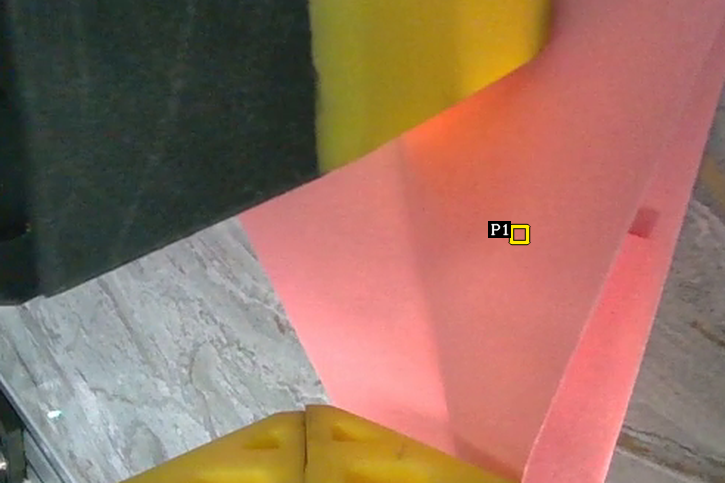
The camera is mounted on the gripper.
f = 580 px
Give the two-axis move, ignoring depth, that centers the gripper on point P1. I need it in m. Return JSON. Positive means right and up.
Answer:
{"right_m": 0.033, "up_m": 0.032}
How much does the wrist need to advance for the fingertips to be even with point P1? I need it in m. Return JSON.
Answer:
{"estimate_m": 0.011}
